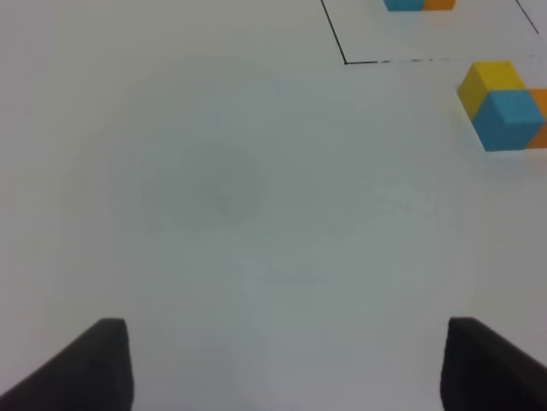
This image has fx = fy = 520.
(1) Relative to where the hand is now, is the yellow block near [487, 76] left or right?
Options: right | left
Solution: right
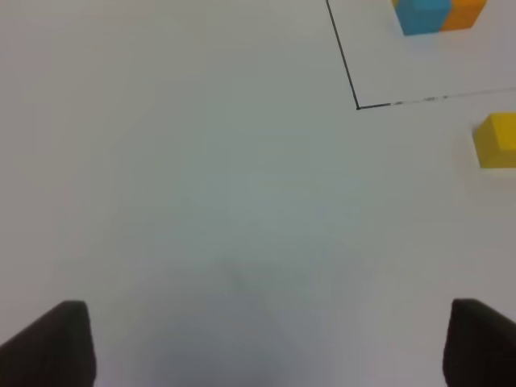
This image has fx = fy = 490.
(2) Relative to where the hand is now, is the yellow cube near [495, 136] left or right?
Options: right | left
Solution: right
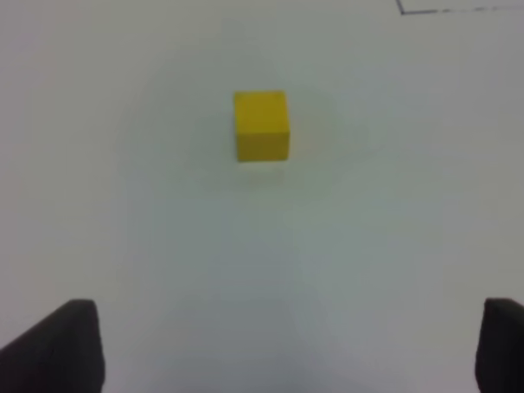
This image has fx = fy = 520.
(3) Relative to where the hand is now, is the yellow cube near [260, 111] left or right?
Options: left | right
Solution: left
